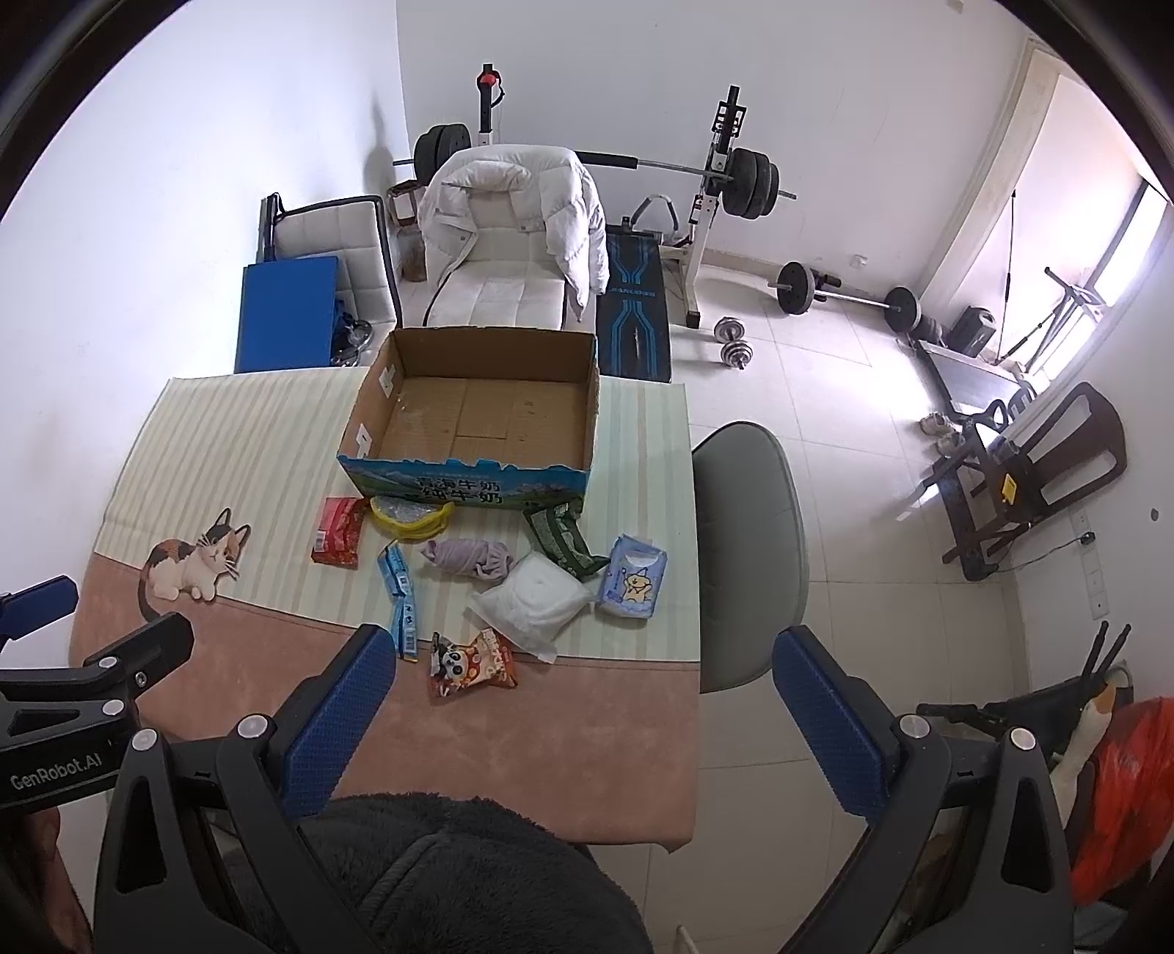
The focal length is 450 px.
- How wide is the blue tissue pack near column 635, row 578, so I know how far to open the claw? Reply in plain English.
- roughly 7.1 cm
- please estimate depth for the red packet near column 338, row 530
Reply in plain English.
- 55.2 cm.
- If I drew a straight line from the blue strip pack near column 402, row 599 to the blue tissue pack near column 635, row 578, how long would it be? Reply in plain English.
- 29.7 cm or so.
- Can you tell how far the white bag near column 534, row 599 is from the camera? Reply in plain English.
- It's 50.8 cm away.
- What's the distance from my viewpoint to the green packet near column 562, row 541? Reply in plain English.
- Close to 55.2 cm.
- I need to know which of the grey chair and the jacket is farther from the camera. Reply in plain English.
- It would be the jacket.
